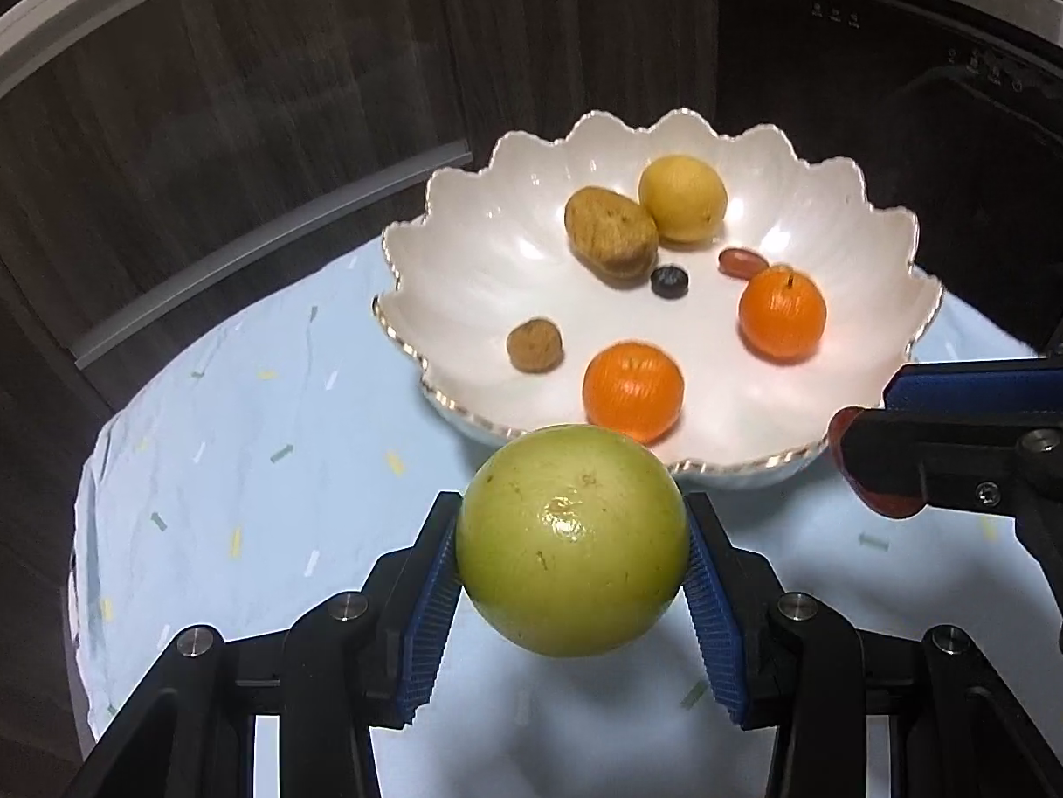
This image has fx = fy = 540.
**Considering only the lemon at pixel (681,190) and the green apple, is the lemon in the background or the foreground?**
The background.

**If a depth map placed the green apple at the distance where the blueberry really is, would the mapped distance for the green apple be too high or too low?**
Too high.

